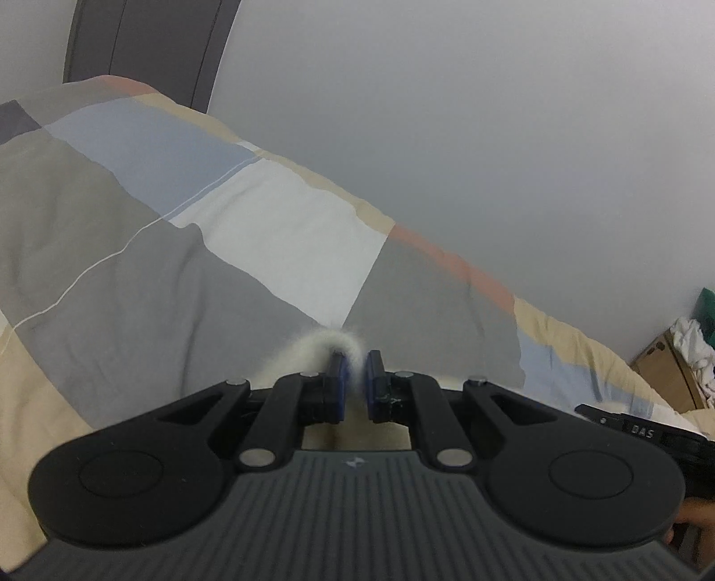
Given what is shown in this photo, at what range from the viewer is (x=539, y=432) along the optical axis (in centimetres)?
6.8

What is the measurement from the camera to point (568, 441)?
6.3 cm

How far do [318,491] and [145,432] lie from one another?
0.045 meters

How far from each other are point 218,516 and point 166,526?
10 millimetres

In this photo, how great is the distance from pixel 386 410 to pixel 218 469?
56 millimetres

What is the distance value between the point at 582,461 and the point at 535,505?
0.059ft

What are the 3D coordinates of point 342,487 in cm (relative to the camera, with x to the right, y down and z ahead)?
(-0.4, 3.7, 5.6)

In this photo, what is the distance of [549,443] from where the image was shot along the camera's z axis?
0.064 m

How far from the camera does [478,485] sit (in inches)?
2.21

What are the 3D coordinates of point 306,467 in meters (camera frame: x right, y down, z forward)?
(-0.011, 0.036, 0.062)

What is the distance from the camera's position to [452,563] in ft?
0.125

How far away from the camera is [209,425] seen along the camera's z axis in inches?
2.84

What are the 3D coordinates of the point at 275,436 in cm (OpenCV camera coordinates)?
(-1.9, 3.3, 7.0)

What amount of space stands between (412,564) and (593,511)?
35mm

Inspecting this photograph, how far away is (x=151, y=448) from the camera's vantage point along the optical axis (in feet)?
0.197

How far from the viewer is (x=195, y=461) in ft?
0.194

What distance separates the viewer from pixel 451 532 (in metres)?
0.045

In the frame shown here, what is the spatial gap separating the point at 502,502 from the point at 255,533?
0.044 m
